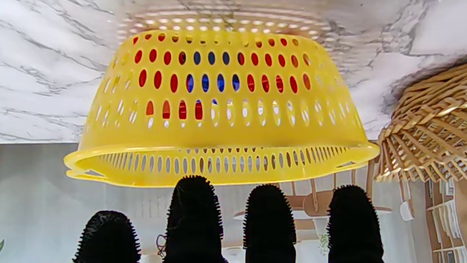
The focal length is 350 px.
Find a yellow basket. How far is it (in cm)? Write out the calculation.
Location: (224, 106)
Opposite edges: (91, 108), (355, 108)
Apparent size = 355 - 91 = 264 px
True size: about 12.7 cm
Depth = focal length * true size / apparent size = 350 * 12.7 / 264 = 16.8 cm
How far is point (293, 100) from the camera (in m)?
0.165
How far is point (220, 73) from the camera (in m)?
0.163
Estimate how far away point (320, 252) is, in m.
0.738
